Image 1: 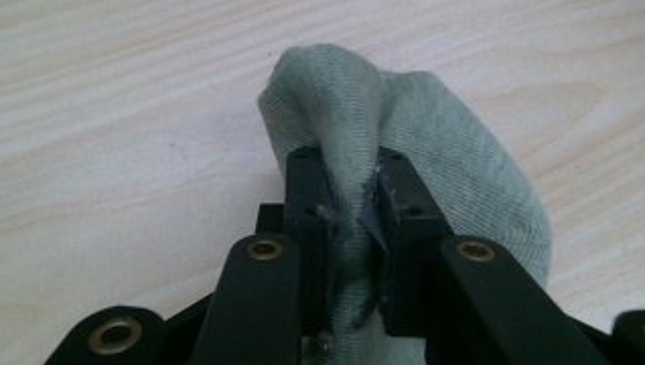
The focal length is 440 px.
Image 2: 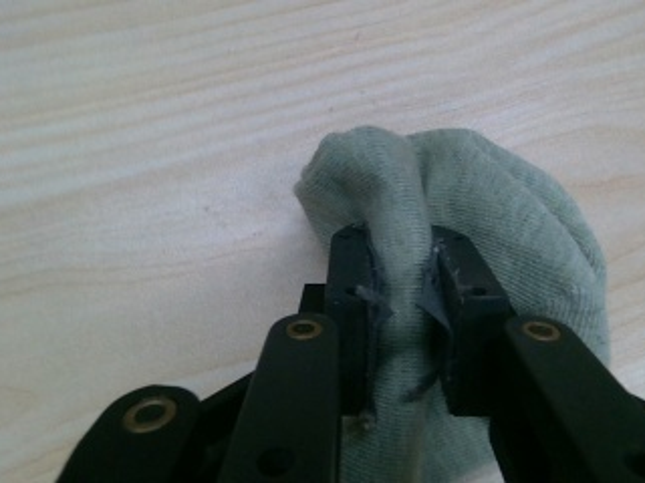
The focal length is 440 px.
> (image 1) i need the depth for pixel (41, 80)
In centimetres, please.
15.4 cm.
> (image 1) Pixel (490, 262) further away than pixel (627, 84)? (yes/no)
No.
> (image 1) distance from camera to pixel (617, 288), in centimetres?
13.9 cm.
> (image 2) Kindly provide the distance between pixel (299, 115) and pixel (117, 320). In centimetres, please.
7.8 cm.
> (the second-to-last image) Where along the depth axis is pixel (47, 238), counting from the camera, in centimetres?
14.1 cm.
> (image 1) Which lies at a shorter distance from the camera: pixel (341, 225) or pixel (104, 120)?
Pixel (341, 225).
